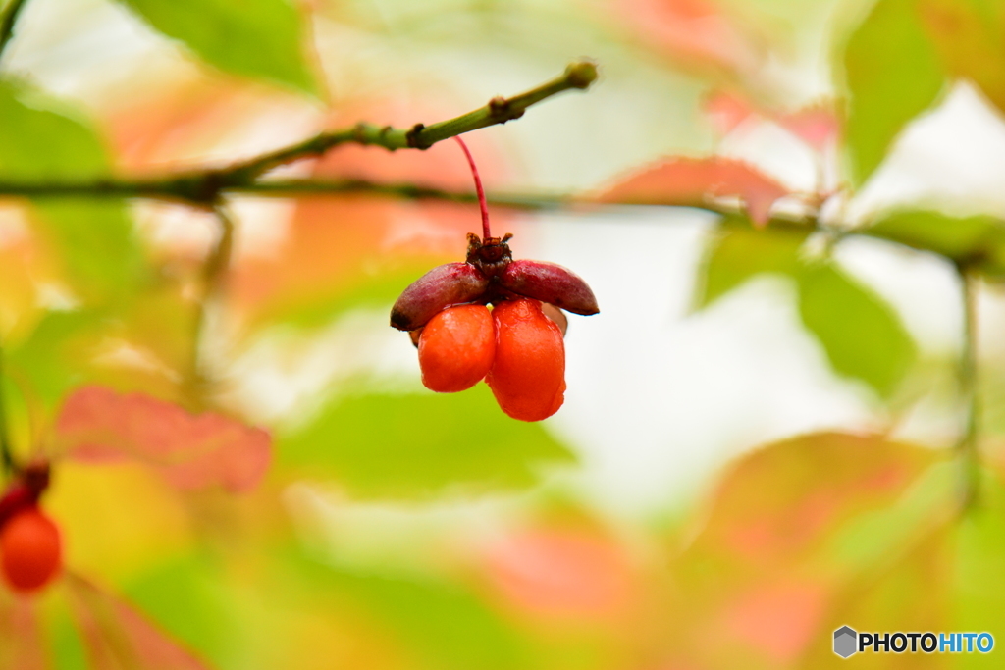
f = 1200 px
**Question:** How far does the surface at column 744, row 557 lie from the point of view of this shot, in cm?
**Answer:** ~14 cm

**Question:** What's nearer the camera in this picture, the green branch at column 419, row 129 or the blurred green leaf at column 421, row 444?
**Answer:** the green branch

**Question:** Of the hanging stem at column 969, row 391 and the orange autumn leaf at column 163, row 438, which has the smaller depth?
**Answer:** the orange autumn leaf

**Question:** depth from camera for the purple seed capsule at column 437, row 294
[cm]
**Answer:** ~10 cm

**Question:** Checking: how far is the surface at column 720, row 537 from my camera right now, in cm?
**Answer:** ~14 cm

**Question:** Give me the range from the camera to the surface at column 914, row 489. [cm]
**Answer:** ~14 cm

